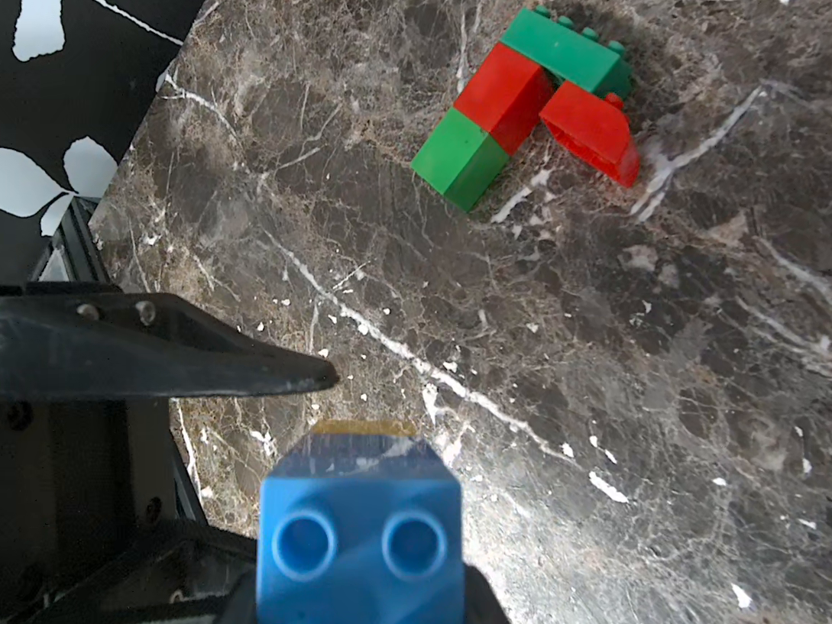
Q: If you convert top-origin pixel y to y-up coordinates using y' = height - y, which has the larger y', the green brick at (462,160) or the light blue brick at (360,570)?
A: The green brick
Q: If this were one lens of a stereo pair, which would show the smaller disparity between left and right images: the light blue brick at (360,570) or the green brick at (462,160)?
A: The green brick
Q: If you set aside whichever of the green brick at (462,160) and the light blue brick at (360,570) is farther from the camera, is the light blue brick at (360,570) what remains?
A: Yes
